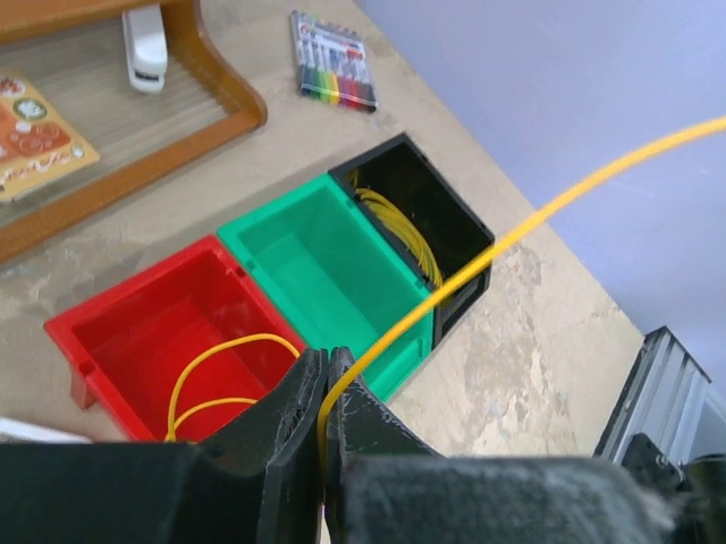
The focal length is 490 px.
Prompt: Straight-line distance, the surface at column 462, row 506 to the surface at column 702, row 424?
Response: About 78 cm.

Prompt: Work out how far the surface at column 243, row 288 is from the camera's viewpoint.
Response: About 33 cm.

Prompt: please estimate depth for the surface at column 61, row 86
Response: About 42 cm.

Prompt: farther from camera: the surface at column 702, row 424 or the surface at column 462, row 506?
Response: The surface at column 702, row 424.

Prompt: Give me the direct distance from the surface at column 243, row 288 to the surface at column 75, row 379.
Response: About 11 cm.

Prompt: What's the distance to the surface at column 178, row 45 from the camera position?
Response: About 48 cm.

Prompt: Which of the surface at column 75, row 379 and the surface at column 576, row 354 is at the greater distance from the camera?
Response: The surface at column 576, row 354.

